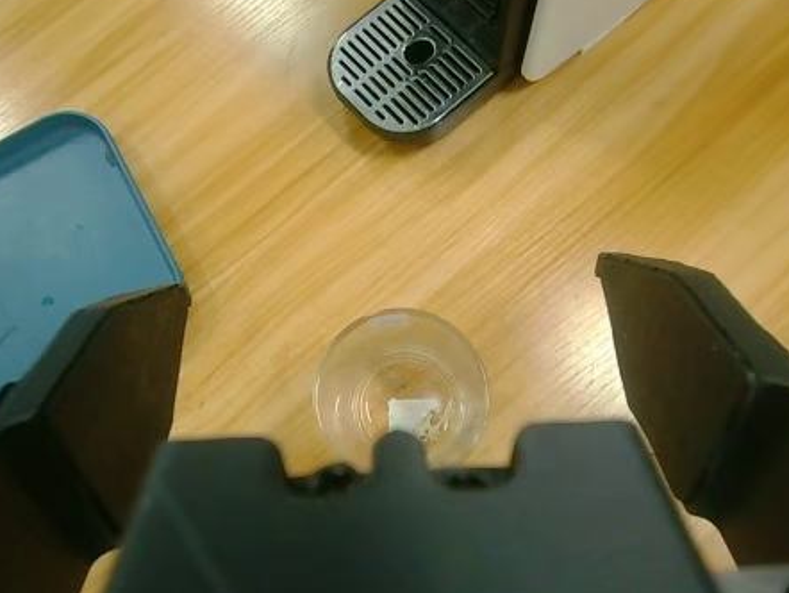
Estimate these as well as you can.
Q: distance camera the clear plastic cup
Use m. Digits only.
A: 0.297
